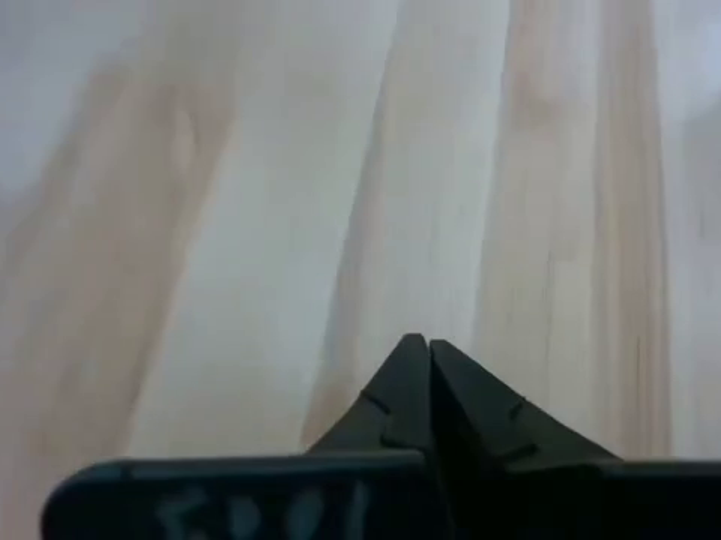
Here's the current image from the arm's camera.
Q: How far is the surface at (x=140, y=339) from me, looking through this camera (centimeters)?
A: That's 12.7 centimeters.
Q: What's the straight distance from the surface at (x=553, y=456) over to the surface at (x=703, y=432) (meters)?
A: Straight line: 0.143 meters.
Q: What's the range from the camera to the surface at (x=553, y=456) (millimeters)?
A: The depth is 57 millimeters.
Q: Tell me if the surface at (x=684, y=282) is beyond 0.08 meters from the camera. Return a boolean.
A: true
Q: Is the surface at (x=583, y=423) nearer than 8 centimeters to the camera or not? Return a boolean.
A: false
